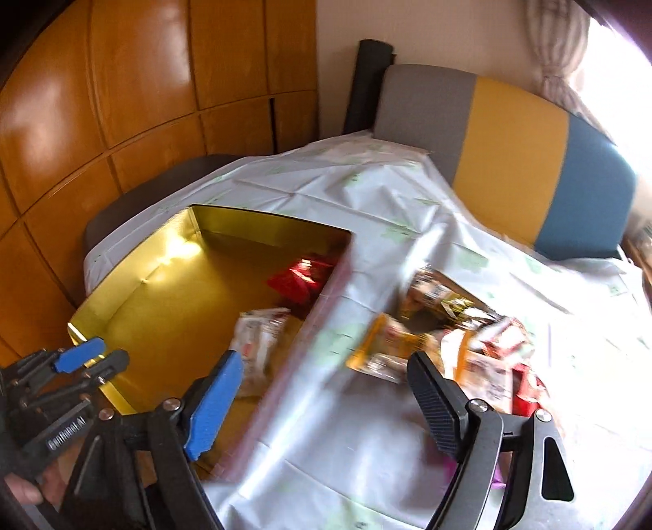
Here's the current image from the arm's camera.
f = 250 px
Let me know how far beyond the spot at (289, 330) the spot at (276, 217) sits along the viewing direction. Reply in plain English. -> From the camera, the spot at (276, 217) is more distant than the spot at (289, 330) by 64 mm.
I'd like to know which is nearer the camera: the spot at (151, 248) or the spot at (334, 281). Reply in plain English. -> Weighing the spot at (151, 248) against the spot at (334, 281) for camera distance, the nearer is the spot at (334, 281).
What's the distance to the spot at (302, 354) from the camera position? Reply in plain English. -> In camera coordinates, the spot at (302, 354) has a depth of 202 mm.
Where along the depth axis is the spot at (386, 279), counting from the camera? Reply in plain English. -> The depth at the spot at (386, 279) is 286 mm.
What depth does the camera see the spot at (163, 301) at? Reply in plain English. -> The camera is separated from the spot at (163, 301) by 271 mm.
